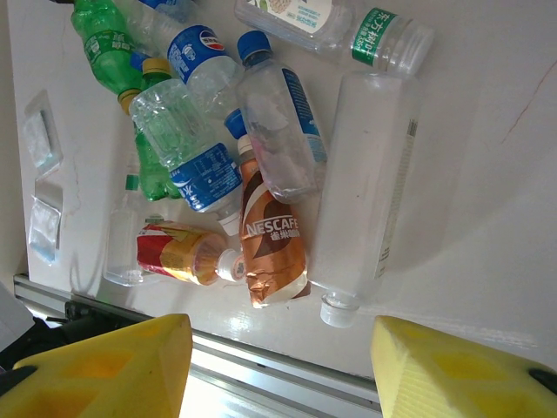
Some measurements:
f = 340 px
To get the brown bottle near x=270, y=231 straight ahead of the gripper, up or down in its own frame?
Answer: To aim directly at the brown bottle near x=270, y=231, the end effector must shift, in its own frame, down.
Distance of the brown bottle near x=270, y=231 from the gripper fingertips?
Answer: The gap from the gripper tips to the brown bottle near x=270, y=231 is around 20.9 centimetres.
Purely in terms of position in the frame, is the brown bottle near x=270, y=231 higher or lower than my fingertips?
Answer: The brown bottle near x=270, y=231 is higher in the frame.
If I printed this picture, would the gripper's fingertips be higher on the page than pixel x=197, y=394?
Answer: Yes.
